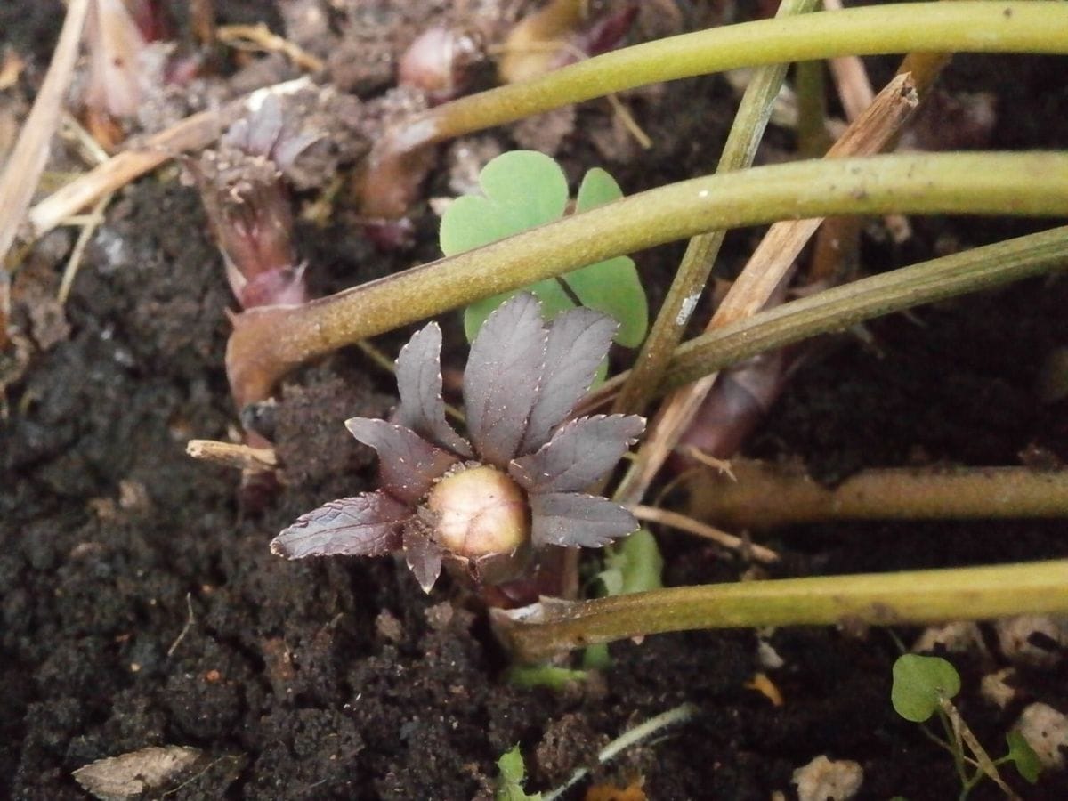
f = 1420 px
(1) I'd like the distance from the camera to the small green seedling at pixel 536,206. Report lengths in meters.
Solution: 0.161 m
(2) Distance from the small green seedling at pixel 536,206 to the twig at pixel 764,283, in meters?
Solution: 0.028 m
(3) Find out if the point at 714,650 is farther than 0.07 m from the camera
Solution: yes
(4) What distance is the reddish sprout at pixel 496,460 from the camera at, in meters?
Solution: 0.146 m
(5) Estimate depth: the twig at pixel 764,283. Report lengths in meters.
Solution: 0.166 m
